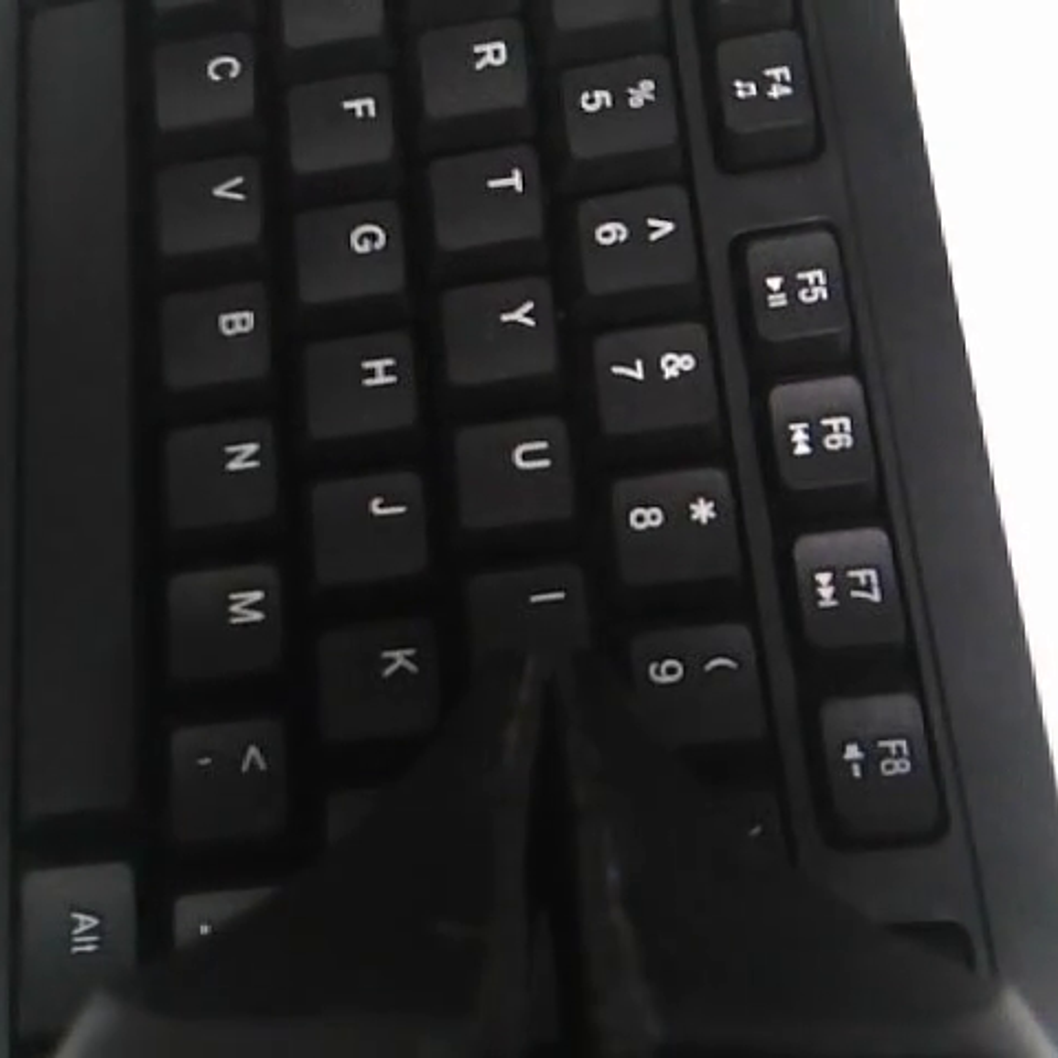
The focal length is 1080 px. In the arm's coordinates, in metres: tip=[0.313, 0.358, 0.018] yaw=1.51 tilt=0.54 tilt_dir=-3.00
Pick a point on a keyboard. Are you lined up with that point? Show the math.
Keyboard: pixel (375, 342)
Where the gripper would land: (554, 782)
Error right in the picture ≈ -0.024 m
Error up in the picture ≈ 0.056 m
Picture right, in the arm's axes = (cos(yaw), sin(yaw)) = (cos(1.51), sin(1.51)) = (0.061, 0.998)
Picture up, in the arm's axes = (-sin(yaw), cos(yaw)) = (-0.998, 0.061)
Move = error right × picture right + error up × picture up = -0.024 × (0.061, 0.998) + 0.056 × (-0.998, 0.061) = (-0.057, -0.021) m
New position = tip + move = (0.313, 0.358) + (-0.057, -0.021) = (0.256, 0.337) m
Length of the move = √((-0.057)² + (-0.021)²) = 0.061 m
Lined up (within 0.02 m)? 0.061 ≥ 0.02, so no
